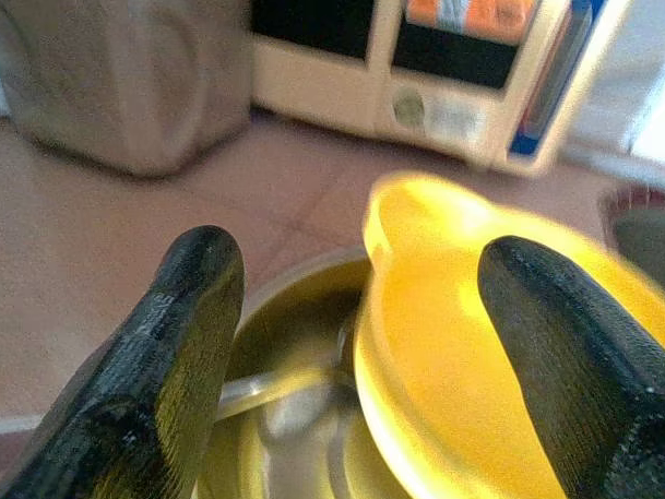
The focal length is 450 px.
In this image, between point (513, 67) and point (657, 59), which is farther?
point (657, 59)

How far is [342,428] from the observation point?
14.6 centimetres

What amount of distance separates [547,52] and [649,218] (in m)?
0.176

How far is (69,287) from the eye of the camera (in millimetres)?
189

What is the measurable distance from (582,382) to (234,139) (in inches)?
10.93

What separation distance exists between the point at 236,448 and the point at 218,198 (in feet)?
0.500

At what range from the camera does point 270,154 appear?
29.5 centimetres

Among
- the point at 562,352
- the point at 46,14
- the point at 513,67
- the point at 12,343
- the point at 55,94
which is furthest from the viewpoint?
the point at 513,67

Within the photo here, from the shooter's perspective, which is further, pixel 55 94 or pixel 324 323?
pixel 55 94

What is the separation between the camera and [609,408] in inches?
2.38

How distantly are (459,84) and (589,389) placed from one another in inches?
9.34

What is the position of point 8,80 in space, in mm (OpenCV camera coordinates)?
(-168, -88, 227)

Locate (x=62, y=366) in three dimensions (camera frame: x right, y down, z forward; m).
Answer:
(-0.099, 0.043, 0.161)

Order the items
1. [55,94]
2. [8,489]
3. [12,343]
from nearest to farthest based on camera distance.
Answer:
[8,489] < [12,343] < [55,94]

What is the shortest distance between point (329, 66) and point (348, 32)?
0.081ft

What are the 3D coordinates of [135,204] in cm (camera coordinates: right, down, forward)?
(-10.6, -2.4, 23.7)

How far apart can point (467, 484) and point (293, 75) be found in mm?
265

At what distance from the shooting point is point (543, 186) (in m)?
0.315

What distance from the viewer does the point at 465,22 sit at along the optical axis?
243 mm

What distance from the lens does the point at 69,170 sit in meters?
0.251

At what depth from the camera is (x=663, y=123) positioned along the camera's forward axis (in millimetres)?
389

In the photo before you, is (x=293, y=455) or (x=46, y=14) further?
(x=46, y=14)

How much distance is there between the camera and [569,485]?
6.7 centimetres
